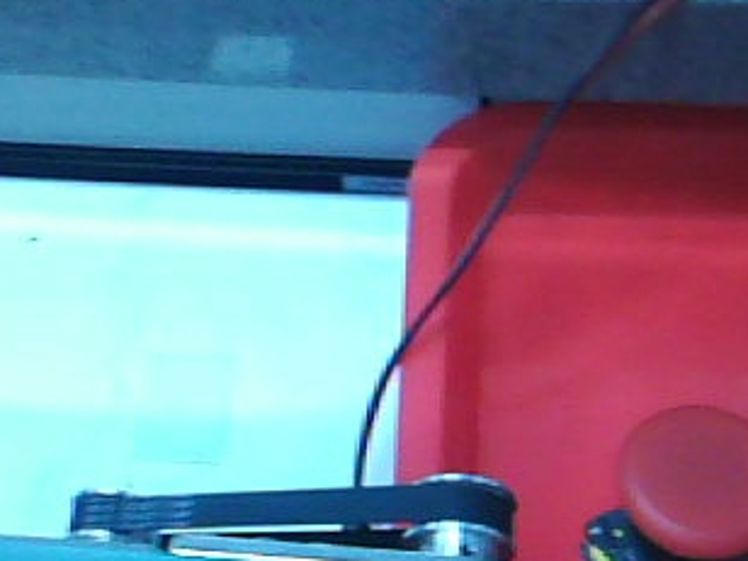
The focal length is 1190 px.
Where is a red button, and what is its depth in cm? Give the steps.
Location: (703, 479)
Edge pixels: (704, 406), (704, 557)
Apparent span = 557 − 406 = 151 px
Actual span ≈ 3.6 cm
Distance = focal length × actual span ÷ apparent span = 1190 × 3.6 ÷ 151 = 28.4 cm
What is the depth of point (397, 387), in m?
0.366
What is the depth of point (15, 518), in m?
0.363
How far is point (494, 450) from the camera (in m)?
0.360
